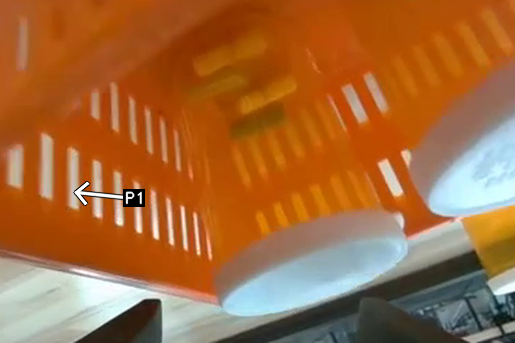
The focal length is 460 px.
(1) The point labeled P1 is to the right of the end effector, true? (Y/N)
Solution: N
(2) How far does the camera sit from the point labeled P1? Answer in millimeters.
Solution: 96 mm
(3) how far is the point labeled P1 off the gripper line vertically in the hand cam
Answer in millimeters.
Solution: up 31 mm
